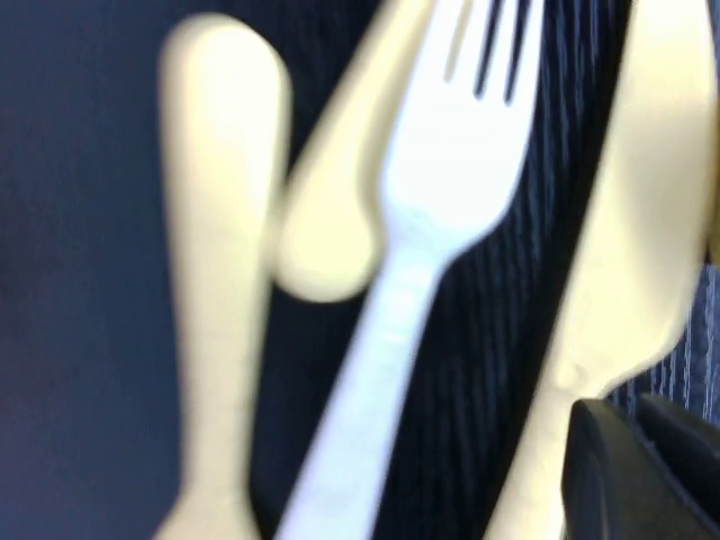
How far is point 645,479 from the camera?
83 mm

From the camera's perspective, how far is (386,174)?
15.3 cm

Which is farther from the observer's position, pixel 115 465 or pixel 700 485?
pixel 115 465

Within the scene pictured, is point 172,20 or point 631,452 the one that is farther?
point 172,20

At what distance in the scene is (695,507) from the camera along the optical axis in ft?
0.254

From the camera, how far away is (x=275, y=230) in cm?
15.9

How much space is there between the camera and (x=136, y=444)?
0.579 ft

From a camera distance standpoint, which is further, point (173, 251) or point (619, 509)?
point (173, 251)

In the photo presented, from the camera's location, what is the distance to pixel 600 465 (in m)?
0.089

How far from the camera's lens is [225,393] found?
0.169 metres

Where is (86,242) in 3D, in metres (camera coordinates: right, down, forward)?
(-0.066, -0.009, 0.166)

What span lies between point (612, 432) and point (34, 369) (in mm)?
142

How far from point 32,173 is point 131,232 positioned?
27mm

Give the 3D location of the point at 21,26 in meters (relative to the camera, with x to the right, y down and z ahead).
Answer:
(-0.077, -0.058, 0.157)

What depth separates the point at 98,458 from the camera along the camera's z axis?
0.179 metres

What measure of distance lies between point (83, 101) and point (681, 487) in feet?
0.473

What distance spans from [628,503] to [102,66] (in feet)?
0.461
